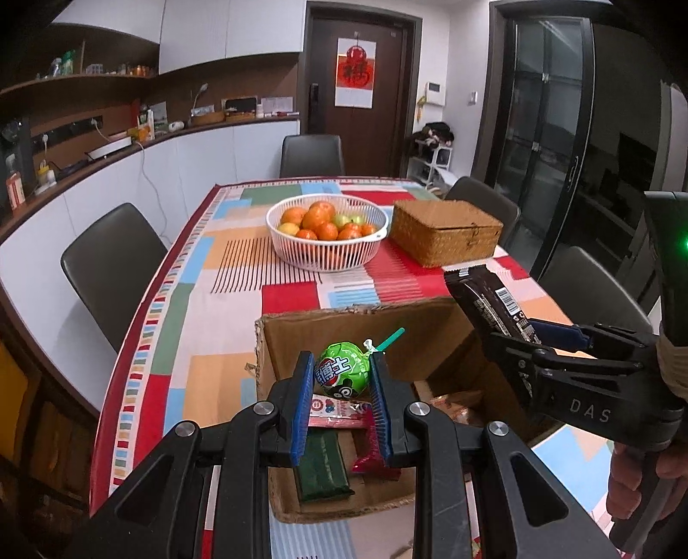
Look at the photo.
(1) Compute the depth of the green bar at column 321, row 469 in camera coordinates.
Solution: 210 millimetres
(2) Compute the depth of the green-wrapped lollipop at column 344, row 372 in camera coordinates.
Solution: 106 millimetres
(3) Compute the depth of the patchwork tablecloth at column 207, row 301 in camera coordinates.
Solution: 422 millimetres
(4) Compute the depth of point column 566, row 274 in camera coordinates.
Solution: 519 millimetres
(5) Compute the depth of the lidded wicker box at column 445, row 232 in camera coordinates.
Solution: 491 millimetres
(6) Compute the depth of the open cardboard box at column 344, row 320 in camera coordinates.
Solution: 211 millimetres
